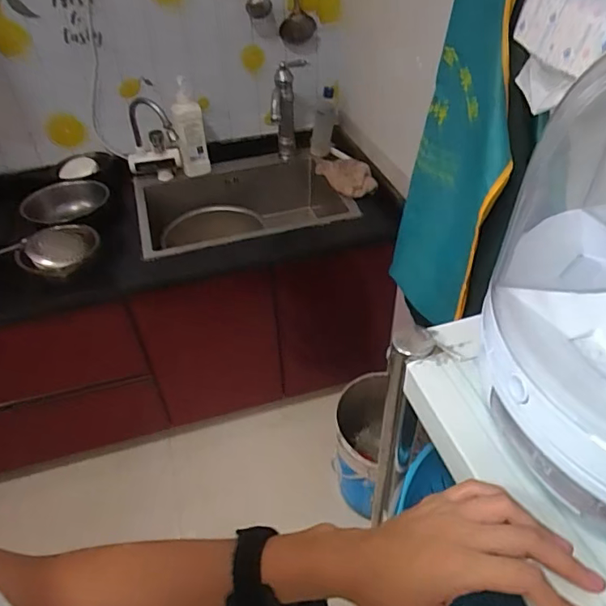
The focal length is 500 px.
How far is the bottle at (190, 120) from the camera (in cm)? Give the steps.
Endpoints: (180, 75), (197, 176)
Actual size ≈ 30.0 cm
Apparent size = √((197 − 180)² + (176 − 75)²) = 102 px
Distance = focal length × actual size / apparent size = 500 × 30.0 / 102 = 147.1 cm
